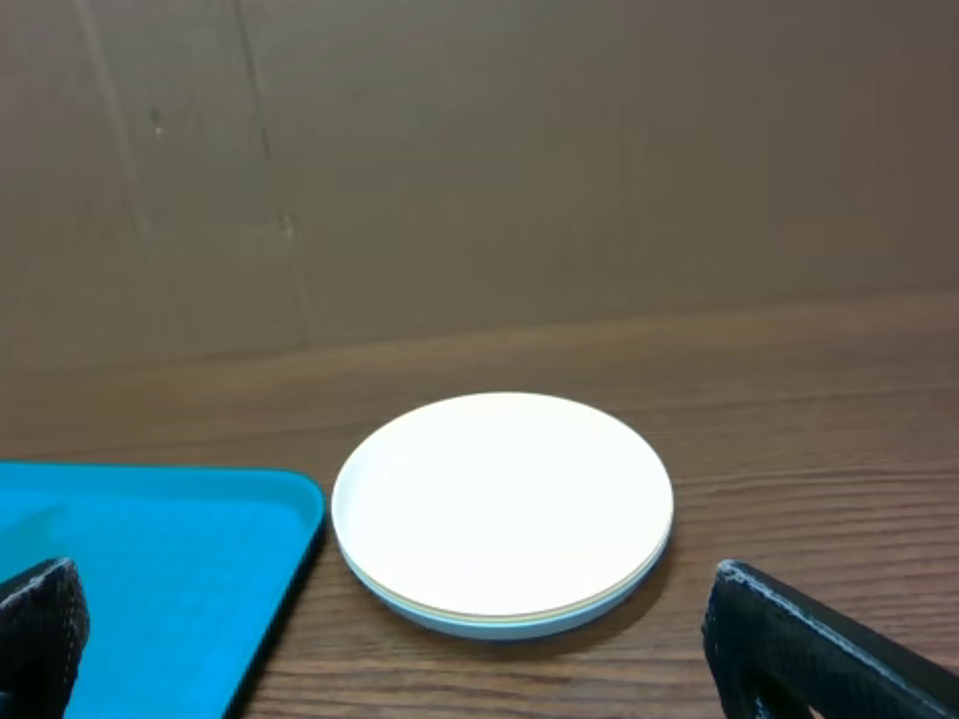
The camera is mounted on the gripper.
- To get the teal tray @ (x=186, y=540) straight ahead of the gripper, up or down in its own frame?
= down
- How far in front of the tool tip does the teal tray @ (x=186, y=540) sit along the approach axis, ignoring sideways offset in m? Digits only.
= 0.25
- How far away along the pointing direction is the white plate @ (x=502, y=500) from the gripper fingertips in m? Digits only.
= 0.24
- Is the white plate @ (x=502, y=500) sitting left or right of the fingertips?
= right
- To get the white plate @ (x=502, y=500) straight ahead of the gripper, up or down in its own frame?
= down
